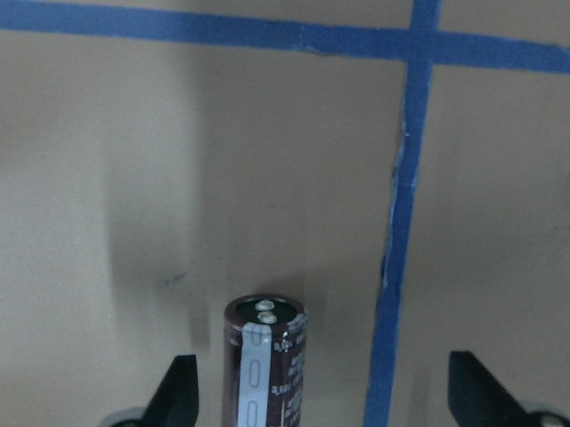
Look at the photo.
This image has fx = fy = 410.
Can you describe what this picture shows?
A dark cylinder with a pale stripe down its side and two small metallic spots on its end sits near the dark tips of a gripper, with blue lines crossing in the background.

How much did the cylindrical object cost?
Can't tell from the photo.

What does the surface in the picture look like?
It is a plain, flat greyish-beige surface with strips of blue tape on it.

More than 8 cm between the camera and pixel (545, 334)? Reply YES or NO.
YES

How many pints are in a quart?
Two pints.

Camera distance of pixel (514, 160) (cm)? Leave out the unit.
15.6

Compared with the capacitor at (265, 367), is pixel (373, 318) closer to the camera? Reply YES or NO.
NO

